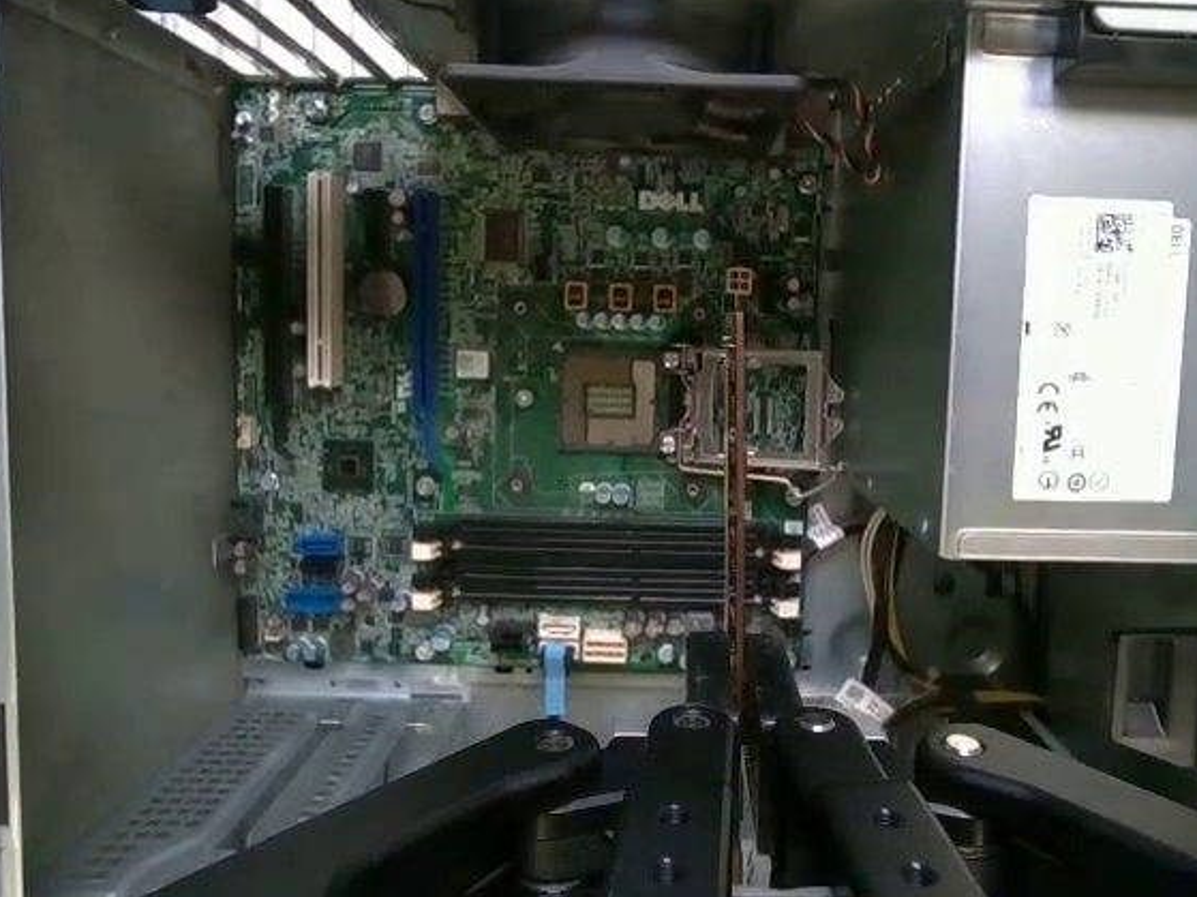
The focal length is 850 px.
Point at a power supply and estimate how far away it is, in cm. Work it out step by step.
Position in the image: (1091, 345)
Edges: (1032, 558), (1076, 74)
Apparent size = sqrt((1076 - 1032)^2 + (558 - 74)^2) = 486 px
Actual size ≈ 12.4 cm
Depth = focal length * actual size / apparent size = 850 * 12.4 / 486 = 21.7 cm
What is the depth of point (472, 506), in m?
0.361
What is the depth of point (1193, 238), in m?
0.215
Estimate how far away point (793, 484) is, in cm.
34.9
